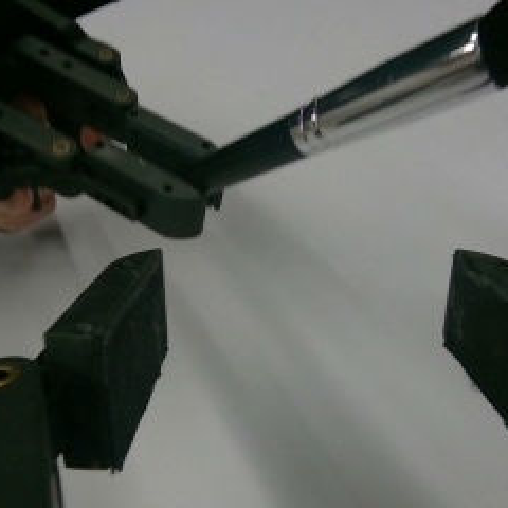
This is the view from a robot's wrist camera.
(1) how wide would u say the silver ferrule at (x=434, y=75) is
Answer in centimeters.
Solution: 1.2 cm
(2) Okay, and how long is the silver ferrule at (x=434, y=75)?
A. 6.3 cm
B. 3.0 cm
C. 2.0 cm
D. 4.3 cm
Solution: D
